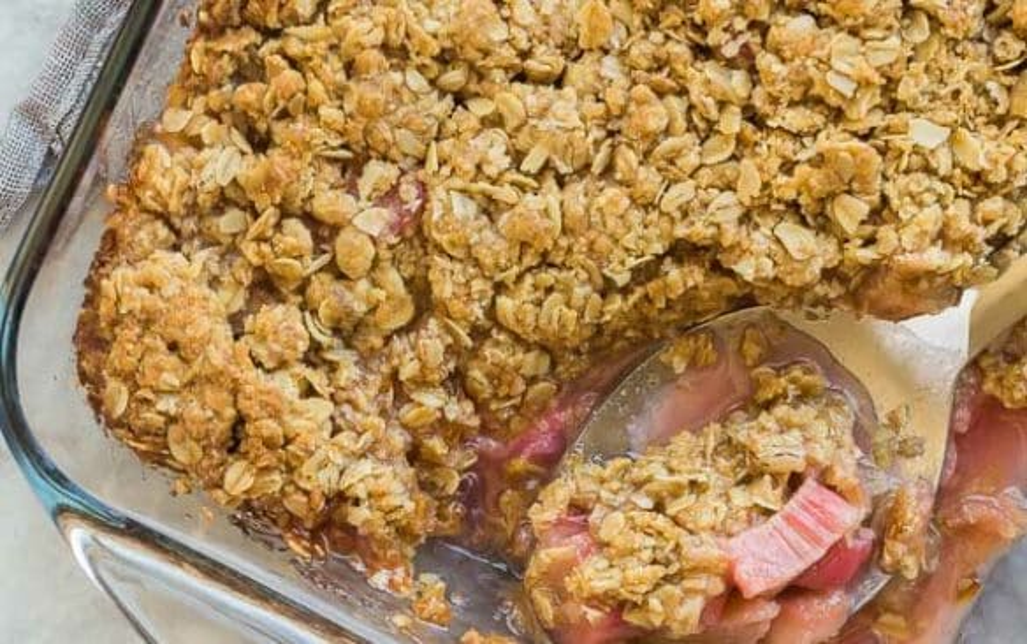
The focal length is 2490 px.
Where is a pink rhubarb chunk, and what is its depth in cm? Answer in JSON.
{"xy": [790, 539], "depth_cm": 44.0}
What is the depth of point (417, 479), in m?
0.45
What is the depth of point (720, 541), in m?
0.44
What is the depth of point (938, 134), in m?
0.42
